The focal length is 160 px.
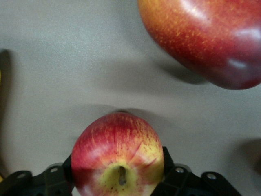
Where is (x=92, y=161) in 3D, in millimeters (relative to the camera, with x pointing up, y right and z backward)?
(-42, -27, -106)

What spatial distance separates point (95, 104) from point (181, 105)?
0.286ft

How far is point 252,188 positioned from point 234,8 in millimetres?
194

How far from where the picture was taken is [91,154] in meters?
0.107

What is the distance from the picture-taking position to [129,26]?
0.476 ft

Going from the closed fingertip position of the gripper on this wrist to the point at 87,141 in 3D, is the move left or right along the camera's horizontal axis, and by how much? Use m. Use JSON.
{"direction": "left", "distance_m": 0.021}

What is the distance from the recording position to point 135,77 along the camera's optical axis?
0.155 m

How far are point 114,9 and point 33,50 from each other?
0.087m

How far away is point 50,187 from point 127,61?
115 mm

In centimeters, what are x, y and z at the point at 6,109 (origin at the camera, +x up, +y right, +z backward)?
(-1.0, -13.3, -16.6)

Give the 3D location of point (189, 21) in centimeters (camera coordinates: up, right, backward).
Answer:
(4.7, 3.5, -9.4)

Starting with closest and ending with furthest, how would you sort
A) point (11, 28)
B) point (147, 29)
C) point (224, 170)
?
point (147, 29)
point (11, 28)
point (224, 170)

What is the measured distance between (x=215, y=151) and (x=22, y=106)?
0.212 meters

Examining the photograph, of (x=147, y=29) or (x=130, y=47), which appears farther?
(x=130, y=47)

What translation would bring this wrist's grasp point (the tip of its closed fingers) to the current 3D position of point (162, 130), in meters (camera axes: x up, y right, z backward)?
(0.030, 0.043, -0.002)

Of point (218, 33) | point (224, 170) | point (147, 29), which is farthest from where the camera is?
point (224, 170)

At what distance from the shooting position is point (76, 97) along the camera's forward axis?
6.34 inches

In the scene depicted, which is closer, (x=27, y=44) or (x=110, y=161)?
(x=110, y=161)

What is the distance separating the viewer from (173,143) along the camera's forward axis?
0.169 m

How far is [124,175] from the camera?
11.6cm

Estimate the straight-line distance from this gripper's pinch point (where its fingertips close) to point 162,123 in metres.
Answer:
0.057

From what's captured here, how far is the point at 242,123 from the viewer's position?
16.2cm

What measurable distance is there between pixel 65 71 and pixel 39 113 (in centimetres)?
5.4

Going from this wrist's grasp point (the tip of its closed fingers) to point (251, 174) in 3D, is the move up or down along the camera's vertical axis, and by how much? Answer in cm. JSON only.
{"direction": "down", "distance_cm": 2.1}

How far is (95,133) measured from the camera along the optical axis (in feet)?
0.371

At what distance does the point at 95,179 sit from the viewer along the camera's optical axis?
0.355ft

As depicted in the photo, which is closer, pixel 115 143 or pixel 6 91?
pixel 115 143
